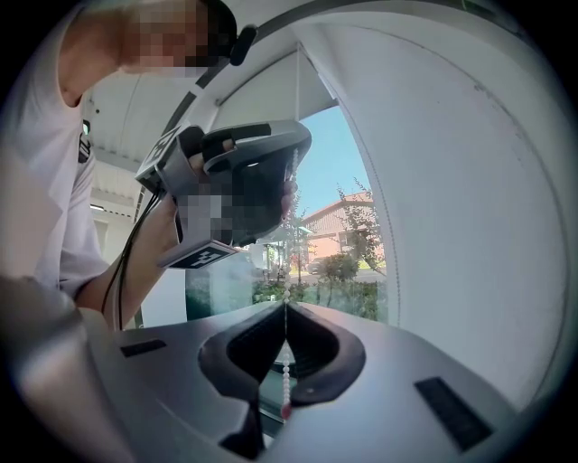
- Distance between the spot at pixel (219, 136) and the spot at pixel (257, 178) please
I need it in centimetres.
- Close to 5.6 cm.
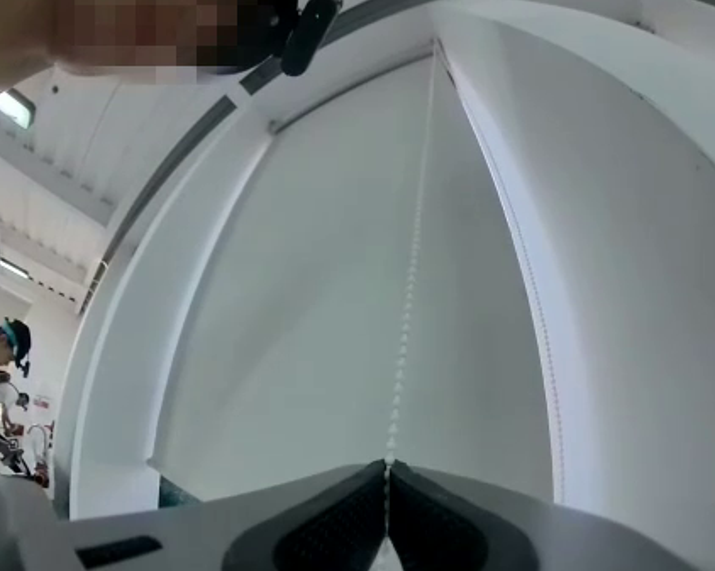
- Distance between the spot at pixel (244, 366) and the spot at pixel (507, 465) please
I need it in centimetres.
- Close to 36.8 cm.
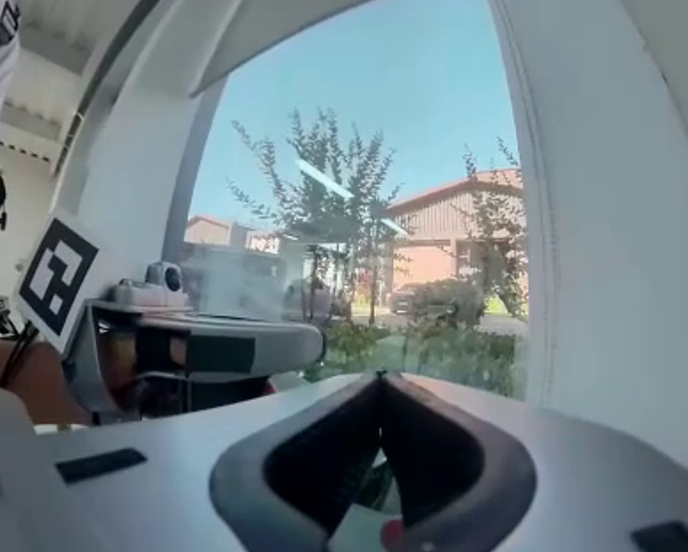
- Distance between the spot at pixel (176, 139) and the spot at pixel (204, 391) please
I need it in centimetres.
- Close to 69.4 cm.
